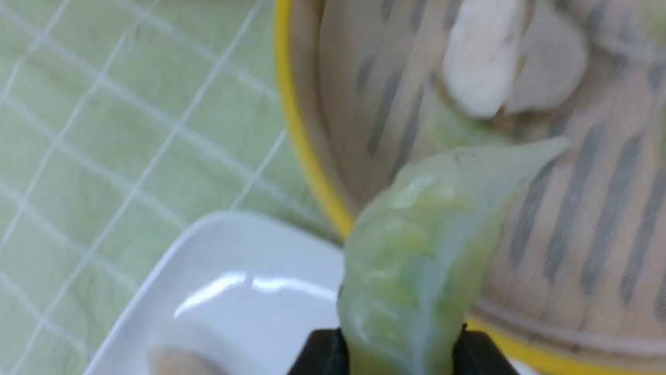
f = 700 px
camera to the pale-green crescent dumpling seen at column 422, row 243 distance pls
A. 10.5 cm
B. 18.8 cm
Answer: A. 10.5 cm
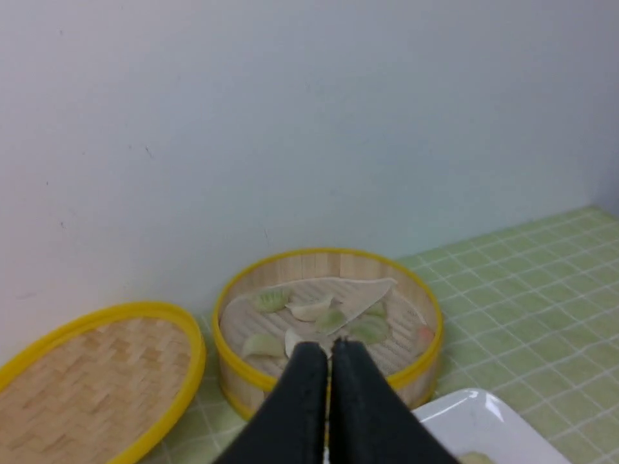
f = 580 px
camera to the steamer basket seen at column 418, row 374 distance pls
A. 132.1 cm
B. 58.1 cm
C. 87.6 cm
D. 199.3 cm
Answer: B. 58.1 cm
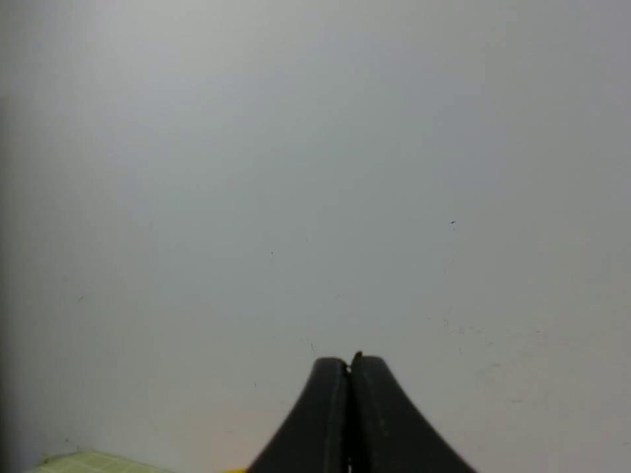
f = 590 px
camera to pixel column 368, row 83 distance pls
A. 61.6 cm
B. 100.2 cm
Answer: A. 61.6 cm
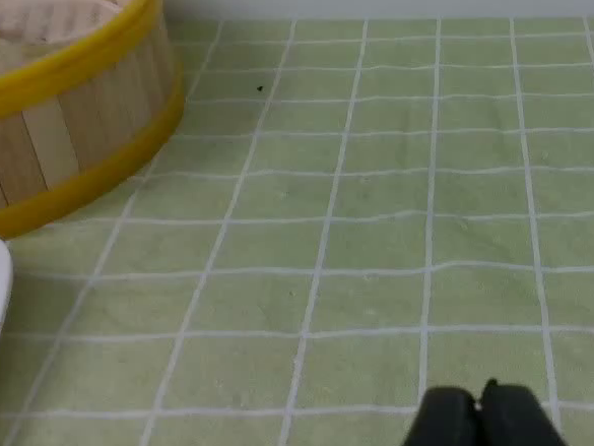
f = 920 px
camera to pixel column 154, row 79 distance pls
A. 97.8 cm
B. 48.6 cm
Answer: B. 48.6 cm
